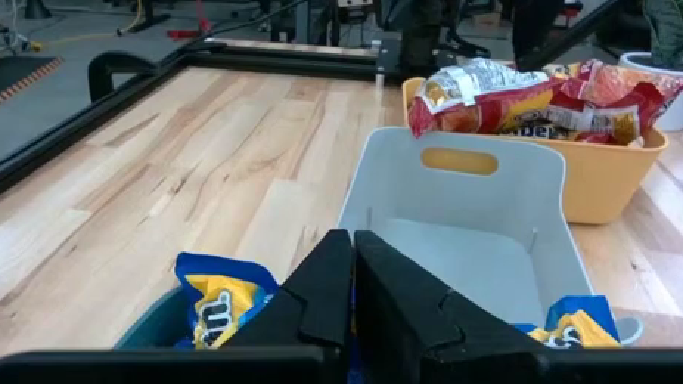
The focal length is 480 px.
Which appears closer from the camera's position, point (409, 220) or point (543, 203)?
point (543, 203)

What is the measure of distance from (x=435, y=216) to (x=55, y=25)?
17.723 feet

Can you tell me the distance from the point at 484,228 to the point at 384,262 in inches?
13.23

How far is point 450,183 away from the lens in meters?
0.394

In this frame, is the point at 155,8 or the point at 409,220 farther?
the point at 155,8

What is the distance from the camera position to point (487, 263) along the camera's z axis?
37.6cm

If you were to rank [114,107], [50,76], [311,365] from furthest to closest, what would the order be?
[50,76]
[114,107]
[311,365]

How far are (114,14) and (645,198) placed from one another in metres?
5.670

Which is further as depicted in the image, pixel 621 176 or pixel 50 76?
pixel 50 76

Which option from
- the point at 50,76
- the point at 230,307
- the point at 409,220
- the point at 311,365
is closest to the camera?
the point at 311,365

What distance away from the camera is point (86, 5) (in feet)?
16.979

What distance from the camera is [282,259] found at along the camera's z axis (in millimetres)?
372

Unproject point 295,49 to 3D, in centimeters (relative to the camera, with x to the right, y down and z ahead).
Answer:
(-8.4, -25.8, 85.0)

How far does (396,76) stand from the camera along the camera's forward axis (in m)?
0.734

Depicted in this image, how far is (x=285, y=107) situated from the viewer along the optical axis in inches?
25.48

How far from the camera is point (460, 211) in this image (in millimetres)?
403

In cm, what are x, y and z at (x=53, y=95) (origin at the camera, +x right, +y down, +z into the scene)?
(-193.6, -64.8, 303.1)

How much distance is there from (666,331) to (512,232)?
115 mm

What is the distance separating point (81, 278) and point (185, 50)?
55.5cm

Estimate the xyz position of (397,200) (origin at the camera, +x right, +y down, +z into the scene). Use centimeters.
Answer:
(4.6, 0.6, 40.8)

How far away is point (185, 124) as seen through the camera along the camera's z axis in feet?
1.900

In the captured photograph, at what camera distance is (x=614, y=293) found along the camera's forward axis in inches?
14.27

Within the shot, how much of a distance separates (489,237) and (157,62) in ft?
1.800
